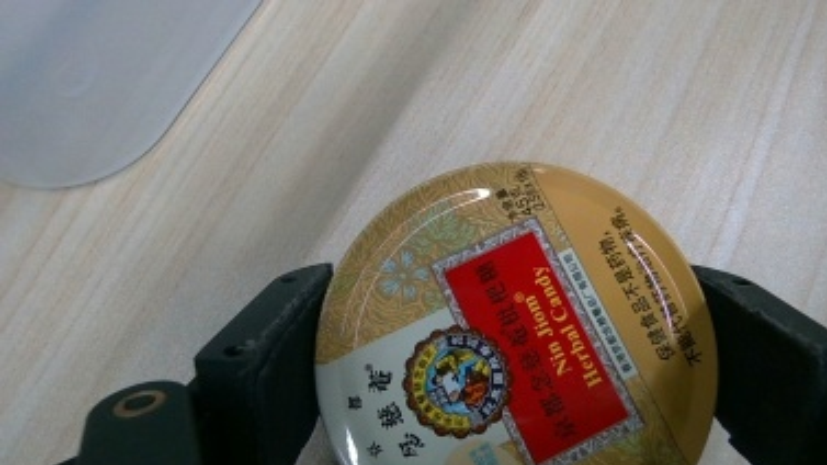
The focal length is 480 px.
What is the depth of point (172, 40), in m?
0.118
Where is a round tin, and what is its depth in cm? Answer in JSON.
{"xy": [518, 352], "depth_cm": 8.3}
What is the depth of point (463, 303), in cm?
8.0
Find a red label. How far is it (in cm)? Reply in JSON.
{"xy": [567, 406], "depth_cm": 8.1}
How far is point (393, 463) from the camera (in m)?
0.071
